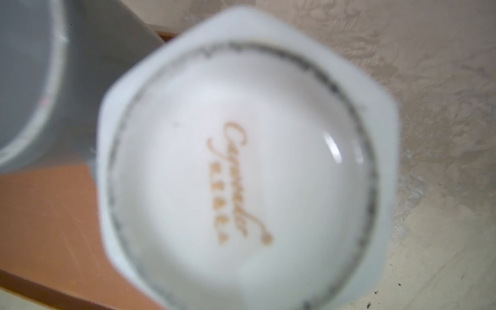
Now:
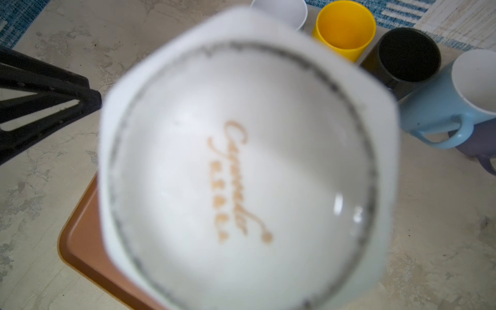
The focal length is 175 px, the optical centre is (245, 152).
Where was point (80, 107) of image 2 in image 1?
moved
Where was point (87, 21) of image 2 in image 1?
out of view
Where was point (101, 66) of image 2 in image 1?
out of view
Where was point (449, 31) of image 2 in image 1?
out of view
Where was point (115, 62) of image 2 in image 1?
out of view
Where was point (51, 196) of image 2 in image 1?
out of view
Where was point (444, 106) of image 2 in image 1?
out of view
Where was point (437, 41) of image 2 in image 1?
out of view
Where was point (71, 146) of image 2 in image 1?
out of view
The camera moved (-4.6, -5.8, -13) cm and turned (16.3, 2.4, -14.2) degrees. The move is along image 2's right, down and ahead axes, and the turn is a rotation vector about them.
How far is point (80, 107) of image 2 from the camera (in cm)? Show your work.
Match in image 1: it moved, so can't triangulate
Depth by eye ≈ 14.5 cm
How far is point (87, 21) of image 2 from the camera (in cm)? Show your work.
Match in image 1: out of view, so can't triangulate
Depth by eye ≈ 40.1 cm
